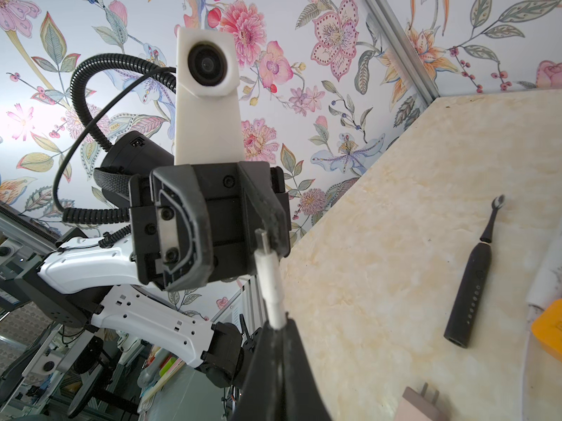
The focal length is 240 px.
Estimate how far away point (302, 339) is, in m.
0.484
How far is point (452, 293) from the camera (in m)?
0.334
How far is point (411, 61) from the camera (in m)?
0.645
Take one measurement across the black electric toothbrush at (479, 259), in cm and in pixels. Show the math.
Real size ≈ 21.6 cm
Edges: (454, 343), (499, 196)
Size in pixels = √((499 − 454)² + (343 − 196)²) = 154 px
